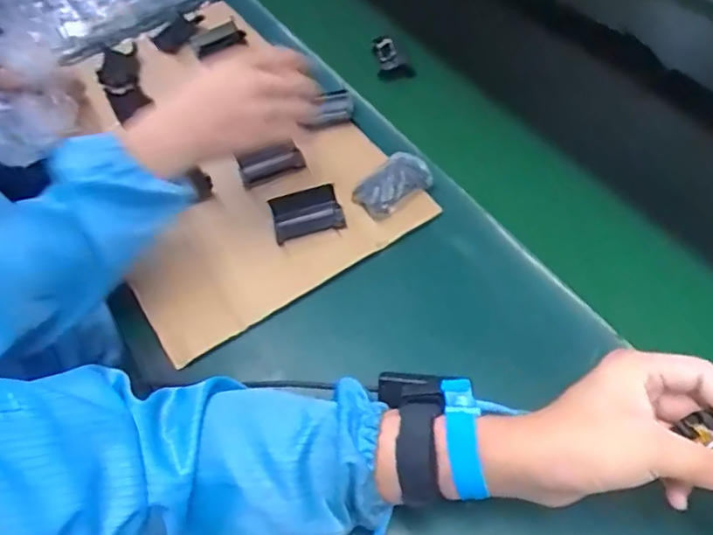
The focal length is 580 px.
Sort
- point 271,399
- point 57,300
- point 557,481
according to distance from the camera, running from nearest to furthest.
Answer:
point 557,481
point 271,399
point 57,300

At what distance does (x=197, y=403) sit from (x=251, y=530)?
0.305ft

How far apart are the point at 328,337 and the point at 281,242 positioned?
108 mm

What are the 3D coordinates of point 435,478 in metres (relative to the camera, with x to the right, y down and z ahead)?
(0.051, 0.136, 0.377)

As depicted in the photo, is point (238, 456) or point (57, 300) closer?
point (238, 456)

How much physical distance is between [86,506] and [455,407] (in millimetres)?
229

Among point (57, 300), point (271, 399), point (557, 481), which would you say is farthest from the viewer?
point (57, 300)

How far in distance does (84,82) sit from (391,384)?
55.6cm

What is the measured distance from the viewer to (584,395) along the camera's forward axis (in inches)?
14.55

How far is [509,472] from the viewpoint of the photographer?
0.36 metres

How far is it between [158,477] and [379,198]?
0.33m

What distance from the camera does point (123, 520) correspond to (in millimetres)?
344

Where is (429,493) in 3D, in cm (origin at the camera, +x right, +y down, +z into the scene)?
(4.8, 14.8, 38.1)

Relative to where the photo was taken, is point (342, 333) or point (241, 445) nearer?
point (241, 445)

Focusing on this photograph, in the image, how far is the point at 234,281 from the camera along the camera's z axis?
0.55m

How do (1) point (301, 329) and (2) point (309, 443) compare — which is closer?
(2) point (309, 443)

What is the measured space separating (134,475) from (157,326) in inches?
7.74

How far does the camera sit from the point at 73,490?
31.1 cm

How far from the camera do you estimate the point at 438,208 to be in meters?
0.59

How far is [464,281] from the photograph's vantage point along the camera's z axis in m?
0.56

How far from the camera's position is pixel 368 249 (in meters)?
0.57

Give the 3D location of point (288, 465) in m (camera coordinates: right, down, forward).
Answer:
(-0.044, 0.129, 0.380)

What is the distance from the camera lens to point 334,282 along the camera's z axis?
556 millimetres
